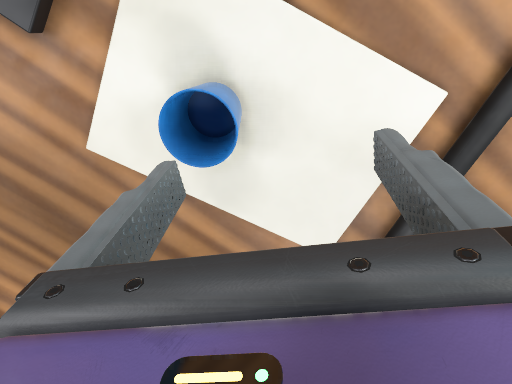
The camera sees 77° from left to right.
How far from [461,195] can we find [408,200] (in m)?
0.025

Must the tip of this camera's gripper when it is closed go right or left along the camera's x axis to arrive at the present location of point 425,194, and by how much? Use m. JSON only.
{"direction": "right", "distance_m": 0.047}

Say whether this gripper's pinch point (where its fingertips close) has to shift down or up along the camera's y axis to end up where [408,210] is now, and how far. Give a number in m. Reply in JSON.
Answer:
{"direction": "down", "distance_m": 0.023}

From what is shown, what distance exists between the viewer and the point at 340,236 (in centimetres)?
34.9

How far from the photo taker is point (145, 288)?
72 mm

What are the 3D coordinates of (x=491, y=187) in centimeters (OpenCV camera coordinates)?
(23.0, -0.4, 31.6)

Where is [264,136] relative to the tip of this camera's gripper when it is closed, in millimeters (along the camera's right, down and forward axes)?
(-2, -37, 120)

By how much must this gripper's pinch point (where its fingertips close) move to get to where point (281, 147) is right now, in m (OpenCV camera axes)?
(0.014, -0.027, 0.124)

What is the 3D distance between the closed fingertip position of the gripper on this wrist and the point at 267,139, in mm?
126

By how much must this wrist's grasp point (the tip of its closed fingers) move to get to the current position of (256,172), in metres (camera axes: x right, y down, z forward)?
(-0.009, -0.004, 0.138)

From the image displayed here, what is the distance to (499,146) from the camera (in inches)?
11.69

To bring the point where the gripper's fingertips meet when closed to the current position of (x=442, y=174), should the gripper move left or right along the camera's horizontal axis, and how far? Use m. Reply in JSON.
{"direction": "right", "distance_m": 0.056}

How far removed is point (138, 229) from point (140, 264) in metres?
0.059

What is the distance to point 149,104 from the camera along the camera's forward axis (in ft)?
0.985

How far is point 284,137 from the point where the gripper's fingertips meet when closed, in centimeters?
12.6

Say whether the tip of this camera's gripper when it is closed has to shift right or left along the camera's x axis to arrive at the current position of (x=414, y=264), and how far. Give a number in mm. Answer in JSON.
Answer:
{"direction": "right", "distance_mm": 22}

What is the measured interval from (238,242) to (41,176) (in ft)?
0.748

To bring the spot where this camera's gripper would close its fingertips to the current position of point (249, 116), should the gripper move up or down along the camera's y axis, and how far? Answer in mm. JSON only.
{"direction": "up", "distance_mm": 54}

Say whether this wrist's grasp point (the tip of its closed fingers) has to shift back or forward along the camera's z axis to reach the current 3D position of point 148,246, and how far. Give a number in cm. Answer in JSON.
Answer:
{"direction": "back", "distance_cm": 4.1}

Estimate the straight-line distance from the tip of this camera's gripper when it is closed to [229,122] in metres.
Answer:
0.123
